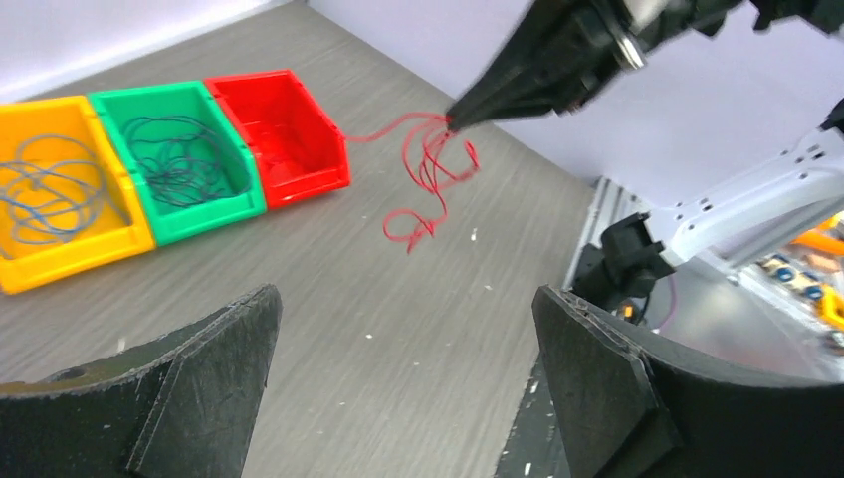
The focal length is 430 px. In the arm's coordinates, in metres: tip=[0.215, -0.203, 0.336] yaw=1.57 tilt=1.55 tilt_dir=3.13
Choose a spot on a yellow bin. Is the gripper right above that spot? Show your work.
Yellow bin: pixel (36, 263)
Spot straight below the gripper: (311, 472)
Offset right in the picture ≈ -0.271 m
Offset up in the picture ≈ 0.146 m
Picture right, in the arm's axes = (cos(yaw), sin(yaw)) = (cos(1.57), sin(1.57)) = (0.001, 1.000)
Picture up, in the arm's axes = (-sin(yaw), cos(yaw)) = (-1.000, 0.001)
Move = offset right × picture right + offset up × picture up = -0.271 × (0.001, 1.000) + 0.146 × (-1.000, 0.001) = (-0.146, -0.271) m
Target = tip + move = (0.215, -0.203) + (-0.146, -0.271) = (0.069, -0.474) m
Distance to move = √((-0.146)² + (-0.271)²) = 0.308 m
Lined up (within 0.02 m)? 0.308 ≥ 0.02, so no
